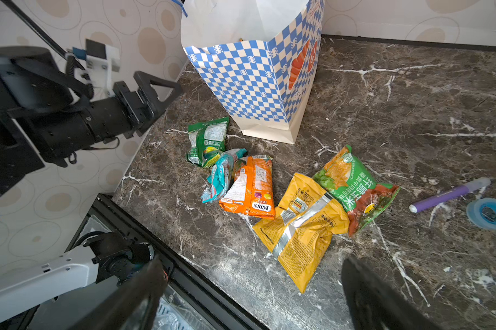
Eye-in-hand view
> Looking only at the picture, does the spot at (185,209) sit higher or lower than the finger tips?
higher
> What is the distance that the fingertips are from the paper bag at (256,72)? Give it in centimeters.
27.2 centimeters
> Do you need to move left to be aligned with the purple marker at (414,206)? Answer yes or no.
no
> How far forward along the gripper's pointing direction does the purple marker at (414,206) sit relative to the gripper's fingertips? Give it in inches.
8.8 inches
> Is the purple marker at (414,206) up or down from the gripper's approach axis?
down
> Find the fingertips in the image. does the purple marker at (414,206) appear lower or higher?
higher
